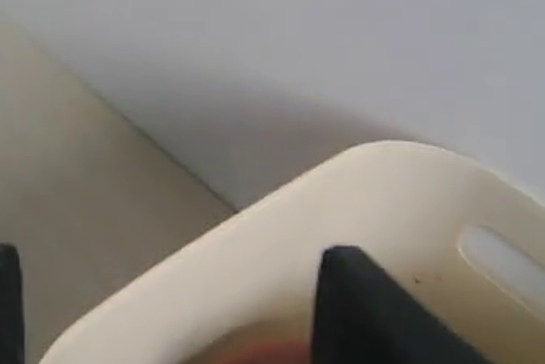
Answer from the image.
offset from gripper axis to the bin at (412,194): 11.8cm to the right, 10.9cm down
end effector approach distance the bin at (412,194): 23.4cm
